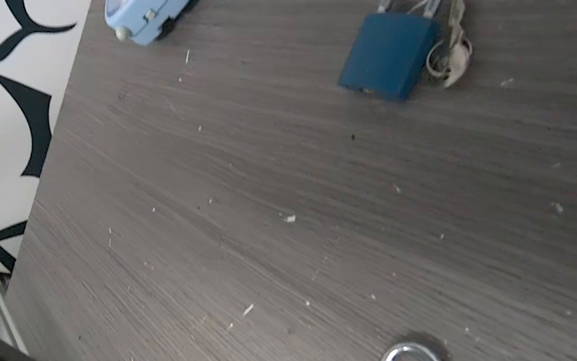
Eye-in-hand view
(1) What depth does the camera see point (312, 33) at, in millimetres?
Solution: Approximately 307 millimetres.
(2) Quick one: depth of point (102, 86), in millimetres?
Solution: Approximately 481 millimetres.
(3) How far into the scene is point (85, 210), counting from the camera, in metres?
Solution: Approximately 0.449 metres.
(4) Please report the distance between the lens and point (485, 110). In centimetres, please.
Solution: Approximately 23.4 centimetres.
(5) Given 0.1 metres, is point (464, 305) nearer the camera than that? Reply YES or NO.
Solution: NO.
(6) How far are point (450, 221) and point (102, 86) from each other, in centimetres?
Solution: Approximately 38.2 centimetres.
